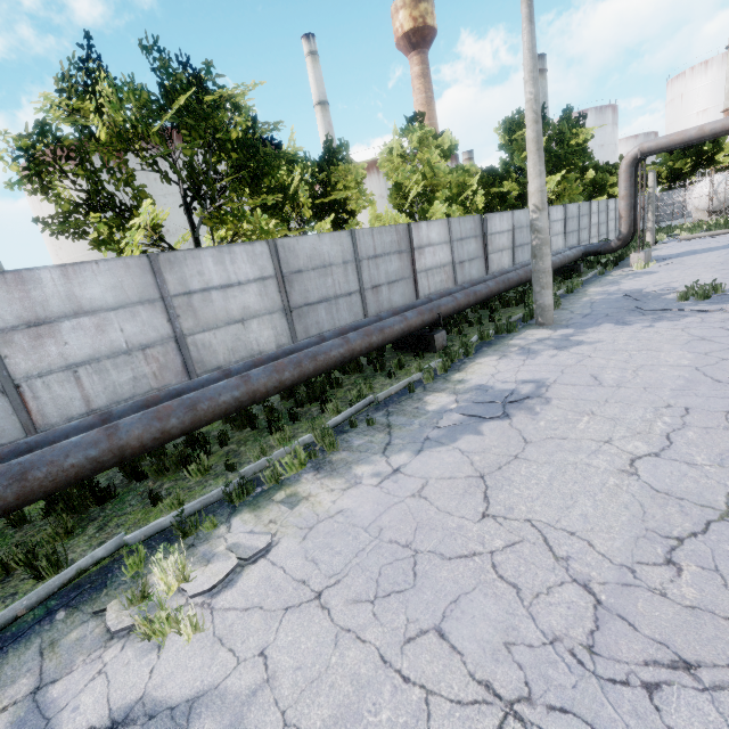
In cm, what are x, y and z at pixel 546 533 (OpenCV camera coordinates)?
(173, 161, 348)

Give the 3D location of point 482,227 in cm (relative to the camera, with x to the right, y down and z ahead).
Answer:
(556, -648, 1720)

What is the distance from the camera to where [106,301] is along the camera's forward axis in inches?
283

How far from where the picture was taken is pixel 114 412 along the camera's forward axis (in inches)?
226

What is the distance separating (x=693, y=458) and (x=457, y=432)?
107 inches

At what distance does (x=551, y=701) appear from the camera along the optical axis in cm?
225

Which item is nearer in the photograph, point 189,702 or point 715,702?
point 715,702

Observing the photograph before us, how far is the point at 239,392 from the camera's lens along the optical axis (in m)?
6.05

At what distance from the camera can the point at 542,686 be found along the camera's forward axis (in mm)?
2336

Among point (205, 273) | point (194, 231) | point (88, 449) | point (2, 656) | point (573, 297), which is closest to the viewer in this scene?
point (2, 656)

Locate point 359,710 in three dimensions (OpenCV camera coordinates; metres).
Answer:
(-0.03, 2.28, 2.40)

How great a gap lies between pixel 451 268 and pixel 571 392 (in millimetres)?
10522

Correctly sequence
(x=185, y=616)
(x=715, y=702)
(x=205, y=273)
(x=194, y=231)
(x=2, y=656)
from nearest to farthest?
(x=715, y=702) < (x=185, y=616) < (x=2, y=656) < (x=205, y=273) < (x=194, y=231)

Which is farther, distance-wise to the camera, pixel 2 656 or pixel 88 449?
pixel 88 449

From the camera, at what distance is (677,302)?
10148 millimetres

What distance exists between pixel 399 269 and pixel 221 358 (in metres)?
7.15

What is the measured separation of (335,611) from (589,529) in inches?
96.5

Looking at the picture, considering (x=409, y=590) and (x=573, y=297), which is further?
(x=573, y=297)

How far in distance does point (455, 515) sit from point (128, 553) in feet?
12.8

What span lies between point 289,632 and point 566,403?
16.5ft

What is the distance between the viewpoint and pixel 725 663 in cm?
227

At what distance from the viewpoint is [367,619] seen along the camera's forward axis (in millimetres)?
2996

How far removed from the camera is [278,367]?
6645 mm
